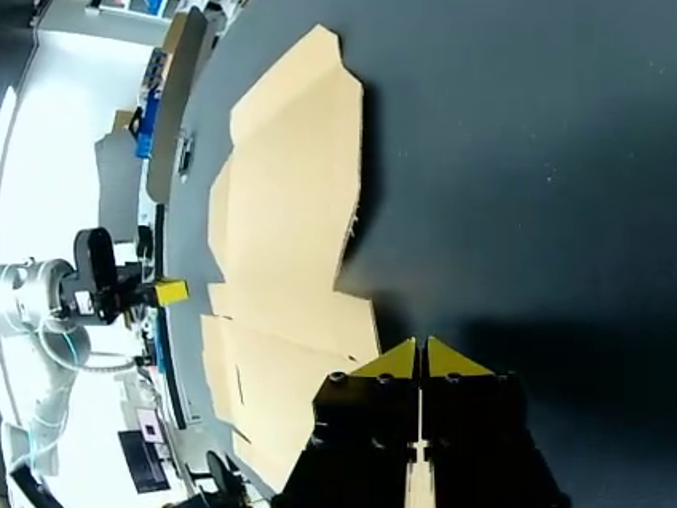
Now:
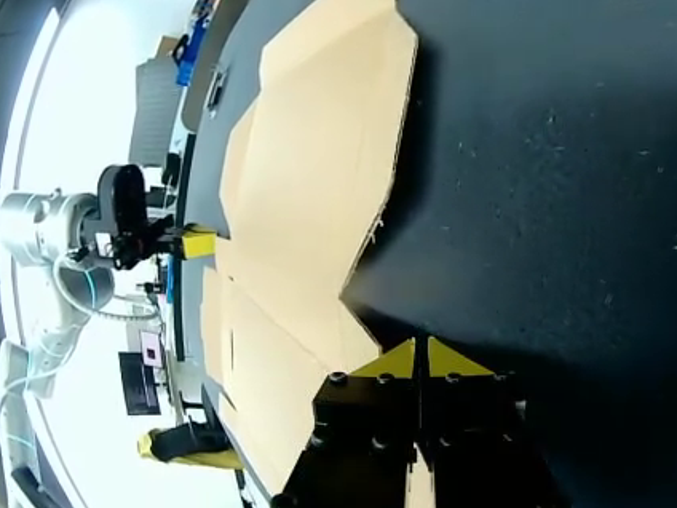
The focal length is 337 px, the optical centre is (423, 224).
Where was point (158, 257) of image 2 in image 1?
[141, 326]
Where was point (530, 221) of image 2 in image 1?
[457, 188]
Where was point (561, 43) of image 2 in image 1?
[460, 69]
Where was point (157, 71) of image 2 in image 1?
[115, 146]
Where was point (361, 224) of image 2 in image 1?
[340, 224]
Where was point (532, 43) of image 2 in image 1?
[441, 74]
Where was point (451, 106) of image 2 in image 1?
[394, 128]
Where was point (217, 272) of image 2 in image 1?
[215, 316]
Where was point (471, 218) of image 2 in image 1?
[419, 198]
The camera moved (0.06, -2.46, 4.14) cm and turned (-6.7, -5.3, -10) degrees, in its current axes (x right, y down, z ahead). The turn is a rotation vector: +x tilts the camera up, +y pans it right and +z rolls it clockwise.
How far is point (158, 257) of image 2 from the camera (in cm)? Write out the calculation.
Same point in image 1: (141, 326)
Lens distortion: too large to triangulate
Estimated depth ≈ 128.3 cm
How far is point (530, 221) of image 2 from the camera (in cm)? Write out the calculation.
Same point in image 1: (457, 188)
Lens distortion: small
Corrected for the turn = (457, 188) rotated by (6.7, 5.3, 10) degrees = (499, 156)
Shift in y = 156 − 221 = -65 px
Pixels from centre = 156 − 224 = -68 px
Depth = (focal length × move down − pixels from centre × move ahead) ÷ shift = (337 × (-2.46) − (-68) × 4.14) ÷ (-65) = (-829.02 − (-281.52)) ÷ (-65) = -547.5 ÷ (-65) = 8.4 cm
